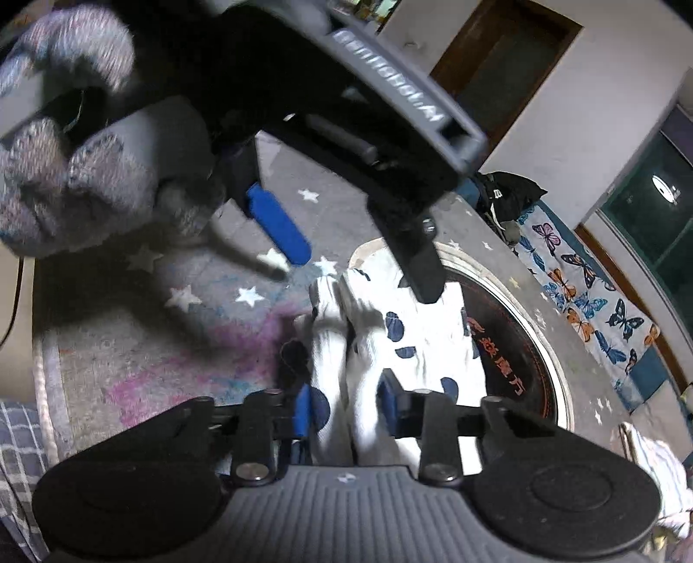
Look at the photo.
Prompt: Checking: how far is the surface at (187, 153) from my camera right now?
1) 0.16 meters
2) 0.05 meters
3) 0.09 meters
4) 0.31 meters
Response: 3) 0.09 meters

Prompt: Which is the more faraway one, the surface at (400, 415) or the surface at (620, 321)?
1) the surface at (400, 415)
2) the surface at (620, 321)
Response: 2) the surface at (620, 321)

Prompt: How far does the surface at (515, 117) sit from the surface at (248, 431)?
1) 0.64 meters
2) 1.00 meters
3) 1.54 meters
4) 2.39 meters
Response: 4) 2.39 meters

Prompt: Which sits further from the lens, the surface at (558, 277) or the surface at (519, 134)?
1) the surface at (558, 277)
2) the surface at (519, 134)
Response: 2) the surface at (519, 134)

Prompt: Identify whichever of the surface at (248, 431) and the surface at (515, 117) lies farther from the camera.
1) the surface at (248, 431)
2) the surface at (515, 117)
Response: 2) the surface at (515, 117)

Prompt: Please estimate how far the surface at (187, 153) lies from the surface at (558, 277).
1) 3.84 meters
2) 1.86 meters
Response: 2) 1.86 meters

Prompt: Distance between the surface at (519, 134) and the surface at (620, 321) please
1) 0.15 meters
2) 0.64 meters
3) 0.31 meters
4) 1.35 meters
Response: 4) 1.35 meters

